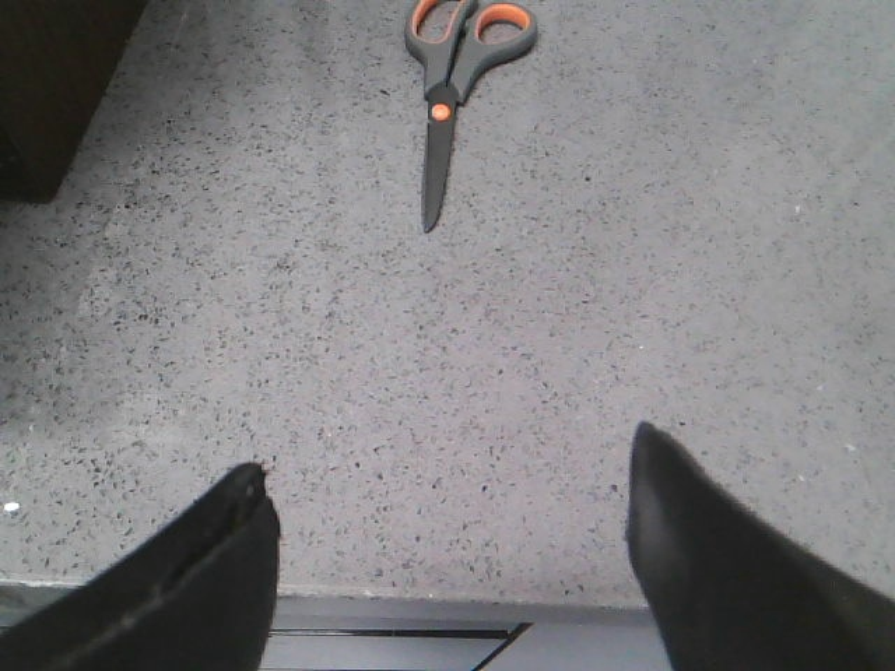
Before grasping, in my camera's picture, do I need to go up or down to point straight at the scissors at (x=455, y=59)?
Options: down | up
=> up
Along the gripper's pointing direction, would the scissors at (x=455, y=59) lie beyond a 200 millimetres advance?
Options: No | Yes
=> Yes
